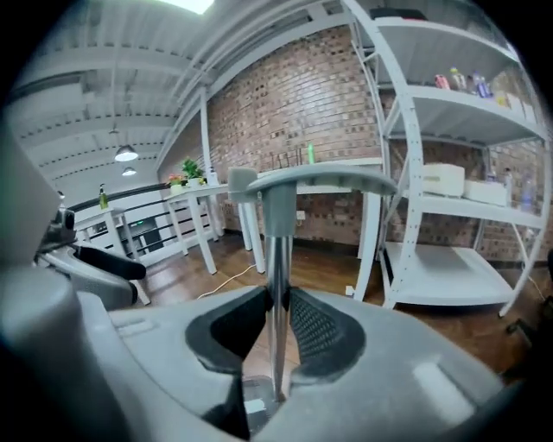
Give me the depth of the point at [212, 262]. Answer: Close to 41.9 inches.
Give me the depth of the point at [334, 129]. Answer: Close to 34.8 inches.
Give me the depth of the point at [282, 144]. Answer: Close to 46.0 inches.
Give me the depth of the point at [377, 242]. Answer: Close to 37.5 inches.
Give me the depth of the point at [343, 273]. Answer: Close to 35.1 inches.
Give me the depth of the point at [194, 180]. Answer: Close to 40.8 inches.
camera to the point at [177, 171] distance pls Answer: Close to 108.9 inches.
